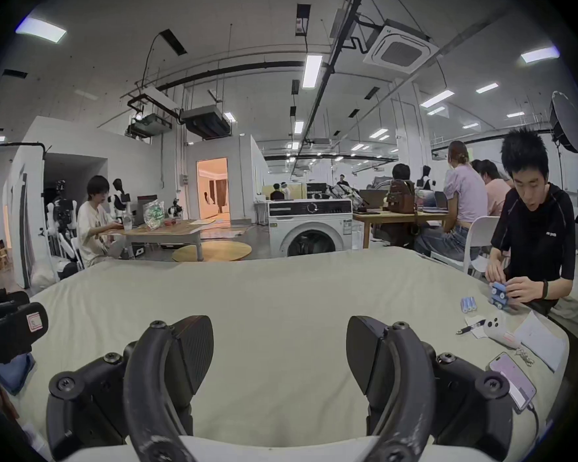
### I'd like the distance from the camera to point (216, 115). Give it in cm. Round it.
Maybe 436 centimetres.

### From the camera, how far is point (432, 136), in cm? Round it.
The camera is 479 centimetres from point (432, 136).

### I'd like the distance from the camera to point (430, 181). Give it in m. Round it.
Close to 3.16 metres.

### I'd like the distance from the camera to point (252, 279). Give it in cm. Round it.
Roughly 71 centimetres.

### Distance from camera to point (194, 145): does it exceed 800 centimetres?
Nope.

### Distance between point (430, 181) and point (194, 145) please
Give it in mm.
roughly 7020 millimetres

